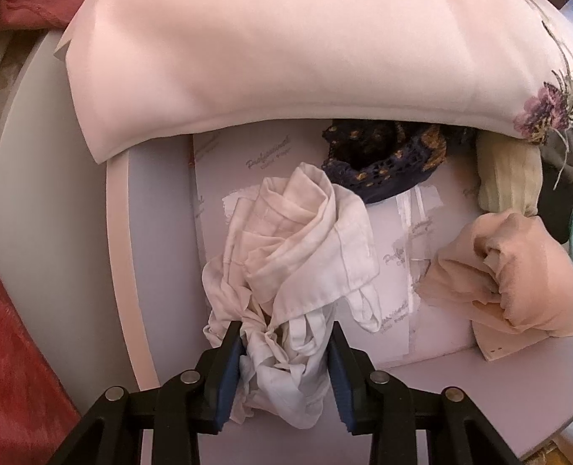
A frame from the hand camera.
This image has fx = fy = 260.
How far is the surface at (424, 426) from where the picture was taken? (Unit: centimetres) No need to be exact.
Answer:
6cm.
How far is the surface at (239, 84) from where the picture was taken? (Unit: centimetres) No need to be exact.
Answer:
10cm.
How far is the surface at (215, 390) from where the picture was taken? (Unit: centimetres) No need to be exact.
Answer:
7cm.
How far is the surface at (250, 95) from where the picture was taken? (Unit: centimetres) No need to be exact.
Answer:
11cm.
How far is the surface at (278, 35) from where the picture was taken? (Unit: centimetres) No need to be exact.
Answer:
8cm.
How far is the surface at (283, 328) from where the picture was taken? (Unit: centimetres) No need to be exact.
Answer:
10cm.
